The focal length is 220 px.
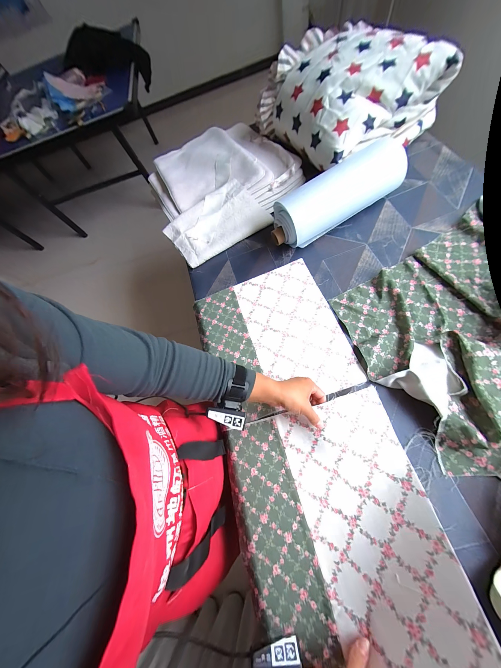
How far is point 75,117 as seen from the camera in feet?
4.621

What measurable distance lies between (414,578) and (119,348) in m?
0.522

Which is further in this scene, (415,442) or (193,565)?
(415,442)

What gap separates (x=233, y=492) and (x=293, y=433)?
0.177 meters

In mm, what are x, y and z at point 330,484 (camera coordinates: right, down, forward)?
(153, 289, 426)

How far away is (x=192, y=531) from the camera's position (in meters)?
0.329

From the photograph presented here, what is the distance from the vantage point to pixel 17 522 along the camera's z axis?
12.9 cm

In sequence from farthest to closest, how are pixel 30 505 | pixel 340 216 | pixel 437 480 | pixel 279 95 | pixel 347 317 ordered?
pixel 279 95
pixel 340 216
pixel 347 317
pixel 437 480
pixel 30 505

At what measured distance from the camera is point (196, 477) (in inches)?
14.37

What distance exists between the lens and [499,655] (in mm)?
246

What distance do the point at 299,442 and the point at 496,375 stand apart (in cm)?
37.7

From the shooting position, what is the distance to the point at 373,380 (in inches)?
18.67

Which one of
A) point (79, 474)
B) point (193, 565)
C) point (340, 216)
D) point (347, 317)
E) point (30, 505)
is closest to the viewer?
point (30, 505)

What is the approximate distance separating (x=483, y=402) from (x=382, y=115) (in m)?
0.743

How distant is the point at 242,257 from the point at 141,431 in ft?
1.875

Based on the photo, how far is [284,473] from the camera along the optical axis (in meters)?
0.449

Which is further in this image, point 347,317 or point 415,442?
point 347,317

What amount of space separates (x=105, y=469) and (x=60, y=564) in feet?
0.173

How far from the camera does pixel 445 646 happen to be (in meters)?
0.274

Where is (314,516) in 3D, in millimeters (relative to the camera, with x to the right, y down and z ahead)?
(119, 340, 414)

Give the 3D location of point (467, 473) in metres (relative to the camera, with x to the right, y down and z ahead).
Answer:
(0.384, 0.246, 0.392)

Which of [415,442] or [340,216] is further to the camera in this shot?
[340,216]

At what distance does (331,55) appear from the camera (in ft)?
2.048
